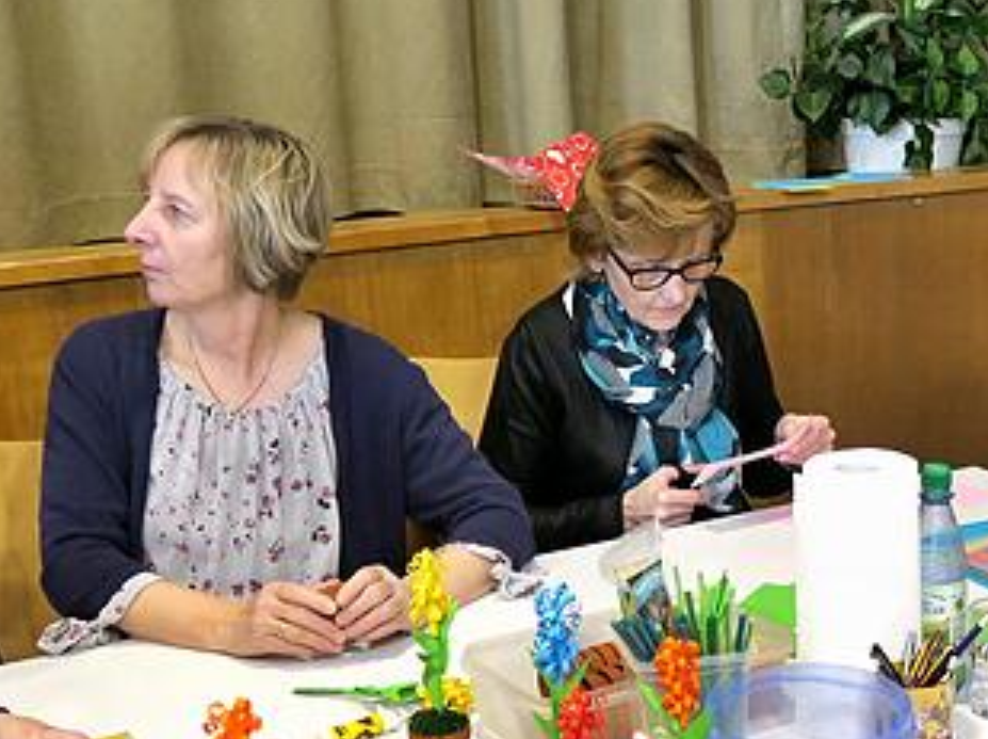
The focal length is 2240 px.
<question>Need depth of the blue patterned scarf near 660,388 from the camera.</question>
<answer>116 in.</answer>
